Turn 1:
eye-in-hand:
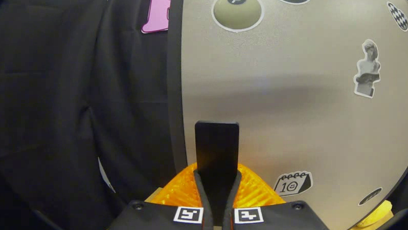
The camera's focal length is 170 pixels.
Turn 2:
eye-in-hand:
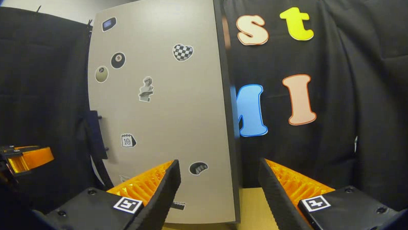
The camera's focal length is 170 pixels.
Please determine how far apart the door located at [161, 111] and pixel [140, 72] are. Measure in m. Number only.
0.127

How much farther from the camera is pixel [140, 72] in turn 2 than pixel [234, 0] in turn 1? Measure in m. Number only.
0.264

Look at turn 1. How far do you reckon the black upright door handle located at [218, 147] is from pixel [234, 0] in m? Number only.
0.151

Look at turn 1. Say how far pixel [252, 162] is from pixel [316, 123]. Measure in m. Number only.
0.077

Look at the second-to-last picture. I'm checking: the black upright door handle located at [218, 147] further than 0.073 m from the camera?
Yes

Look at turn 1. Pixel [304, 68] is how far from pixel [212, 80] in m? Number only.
0.087

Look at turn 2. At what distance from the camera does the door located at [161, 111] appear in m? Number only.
0.391

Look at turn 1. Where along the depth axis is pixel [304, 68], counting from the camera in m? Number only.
0.123

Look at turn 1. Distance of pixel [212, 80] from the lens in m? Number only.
0.144

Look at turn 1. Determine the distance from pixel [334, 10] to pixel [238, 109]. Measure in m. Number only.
0.164

